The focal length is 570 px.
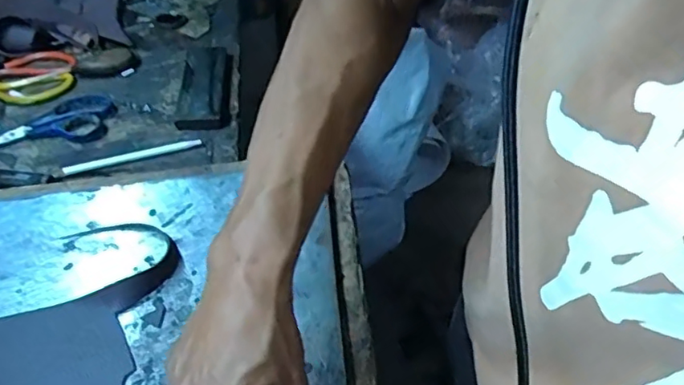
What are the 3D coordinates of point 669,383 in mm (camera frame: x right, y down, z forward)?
(128, 75, 223)

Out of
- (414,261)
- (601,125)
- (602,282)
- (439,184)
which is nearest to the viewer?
(601,125)

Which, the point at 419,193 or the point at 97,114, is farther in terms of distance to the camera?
the point at 419,193

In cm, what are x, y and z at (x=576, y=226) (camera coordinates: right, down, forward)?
(9.3, 1.4, 22.6)

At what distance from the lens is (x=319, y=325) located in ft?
1.440

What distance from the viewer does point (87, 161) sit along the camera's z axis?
60.8cm

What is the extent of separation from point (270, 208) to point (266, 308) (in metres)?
0.056

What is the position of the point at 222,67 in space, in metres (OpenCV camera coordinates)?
(-0.149, -0.156, 0.712)

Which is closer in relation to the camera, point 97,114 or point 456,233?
point 97,114

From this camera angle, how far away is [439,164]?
5.494 feet

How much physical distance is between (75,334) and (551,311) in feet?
1.197

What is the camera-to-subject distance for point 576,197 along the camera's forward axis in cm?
22.1

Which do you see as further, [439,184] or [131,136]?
[439,184]

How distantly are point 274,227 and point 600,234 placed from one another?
175 mm

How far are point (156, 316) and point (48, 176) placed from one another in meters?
0.241

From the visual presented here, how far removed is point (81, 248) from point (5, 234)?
0.078 metres

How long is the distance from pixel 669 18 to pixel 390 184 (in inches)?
46.59

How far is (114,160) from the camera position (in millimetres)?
603

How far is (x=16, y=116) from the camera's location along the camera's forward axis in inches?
25.81

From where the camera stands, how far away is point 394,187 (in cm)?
135.8

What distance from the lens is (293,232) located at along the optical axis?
329 millimetres

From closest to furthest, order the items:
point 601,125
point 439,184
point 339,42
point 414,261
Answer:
point 601,125 → point 339,42 → point 414,261 → point 439,184

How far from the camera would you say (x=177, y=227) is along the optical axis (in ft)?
1.674
